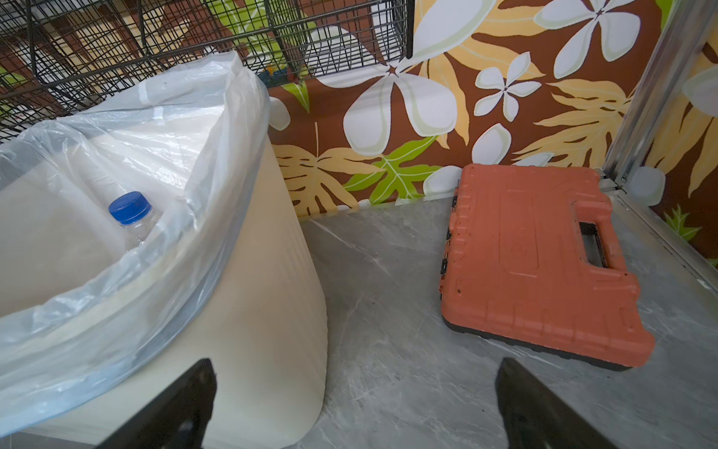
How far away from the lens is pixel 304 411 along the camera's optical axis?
280mm

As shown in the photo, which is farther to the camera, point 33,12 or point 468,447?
point 33,12

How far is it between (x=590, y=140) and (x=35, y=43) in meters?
0.861

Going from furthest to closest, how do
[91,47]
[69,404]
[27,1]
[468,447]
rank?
1. [91,47]
2. [27,1]
3. [468,447]
4. [69,404]

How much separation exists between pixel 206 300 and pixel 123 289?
3.8cm

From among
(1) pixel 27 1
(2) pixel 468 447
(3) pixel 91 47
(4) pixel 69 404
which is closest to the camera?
(4) pixel 69 404

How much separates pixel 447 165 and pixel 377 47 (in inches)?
9.07

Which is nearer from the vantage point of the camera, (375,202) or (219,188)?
(219,188)

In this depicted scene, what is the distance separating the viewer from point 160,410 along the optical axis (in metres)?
0.072

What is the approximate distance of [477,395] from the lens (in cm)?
31.0

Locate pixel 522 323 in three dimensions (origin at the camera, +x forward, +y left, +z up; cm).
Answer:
(30.1, -17.0, -9.6)

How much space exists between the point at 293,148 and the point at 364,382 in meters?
0.359

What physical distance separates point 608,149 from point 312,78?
1.726 feet

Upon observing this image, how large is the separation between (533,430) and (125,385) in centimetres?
15.2

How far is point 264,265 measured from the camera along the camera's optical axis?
7.70 inches

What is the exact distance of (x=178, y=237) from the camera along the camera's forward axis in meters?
0.109

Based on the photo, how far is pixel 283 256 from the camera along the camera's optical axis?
237 mm

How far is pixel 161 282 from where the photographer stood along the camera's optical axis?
0.340 ft

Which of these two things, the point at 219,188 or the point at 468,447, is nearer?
the point at 219,188

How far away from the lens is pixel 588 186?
399 mm

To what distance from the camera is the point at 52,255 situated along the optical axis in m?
0.247

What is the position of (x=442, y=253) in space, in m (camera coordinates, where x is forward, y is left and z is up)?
(0.441, -0.129, -0.041)

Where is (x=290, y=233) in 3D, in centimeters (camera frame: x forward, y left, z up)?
(26.4, 6.5, -0.7)
